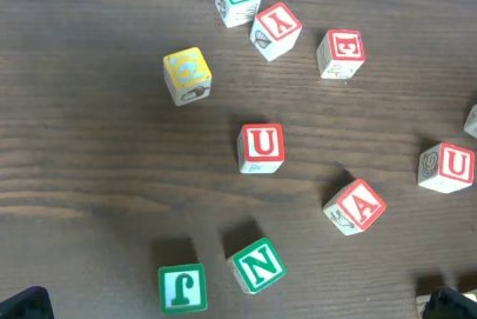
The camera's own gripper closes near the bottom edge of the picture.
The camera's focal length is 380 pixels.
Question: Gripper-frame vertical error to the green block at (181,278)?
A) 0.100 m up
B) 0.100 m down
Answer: B)

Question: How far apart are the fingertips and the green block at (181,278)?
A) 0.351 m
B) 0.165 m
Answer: B)

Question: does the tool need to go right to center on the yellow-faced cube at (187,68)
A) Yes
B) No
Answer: B)

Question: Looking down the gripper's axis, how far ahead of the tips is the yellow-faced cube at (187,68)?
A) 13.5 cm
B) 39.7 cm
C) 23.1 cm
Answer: C)

